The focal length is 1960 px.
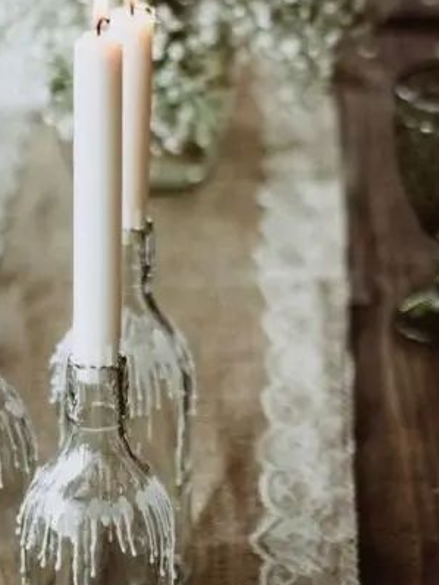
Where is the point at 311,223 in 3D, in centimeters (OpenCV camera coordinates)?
(8, -6, 175)

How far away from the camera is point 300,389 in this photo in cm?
146

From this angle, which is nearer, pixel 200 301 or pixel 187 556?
pixel 187 556

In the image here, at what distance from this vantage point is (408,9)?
7.52 feet

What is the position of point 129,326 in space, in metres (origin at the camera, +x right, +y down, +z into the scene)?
(-0.06, 0.02, 1.22)

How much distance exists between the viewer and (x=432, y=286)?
160 cm

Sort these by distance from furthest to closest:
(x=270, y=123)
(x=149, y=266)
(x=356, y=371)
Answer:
(x=270, y=123), (x=356, y=371), (x=149, y=266)

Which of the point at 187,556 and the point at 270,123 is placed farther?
the point at 270,123

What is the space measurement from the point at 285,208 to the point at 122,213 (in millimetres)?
730

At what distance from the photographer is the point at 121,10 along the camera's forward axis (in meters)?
1.17

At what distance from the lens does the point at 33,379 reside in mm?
1474

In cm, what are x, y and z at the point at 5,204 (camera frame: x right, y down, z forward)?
(-20, -8, 178)

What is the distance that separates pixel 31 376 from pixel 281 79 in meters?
0.45

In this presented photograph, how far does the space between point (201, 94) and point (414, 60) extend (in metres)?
0.52

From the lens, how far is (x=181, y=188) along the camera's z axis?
180 cm

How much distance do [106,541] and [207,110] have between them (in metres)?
0.74

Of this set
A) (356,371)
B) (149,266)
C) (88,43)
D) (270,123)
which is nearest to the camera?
(88,43)

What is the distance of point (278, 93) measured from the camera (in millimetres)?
2026

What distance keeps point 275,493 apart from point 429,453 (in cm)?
12

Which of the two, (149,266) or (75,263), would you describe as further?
(149,266)

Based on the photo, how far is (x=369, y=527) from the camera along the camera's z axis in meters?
1.28

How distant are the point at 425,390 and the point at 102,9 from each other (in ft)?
1.88

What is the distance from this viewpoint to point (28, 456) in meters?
1.14
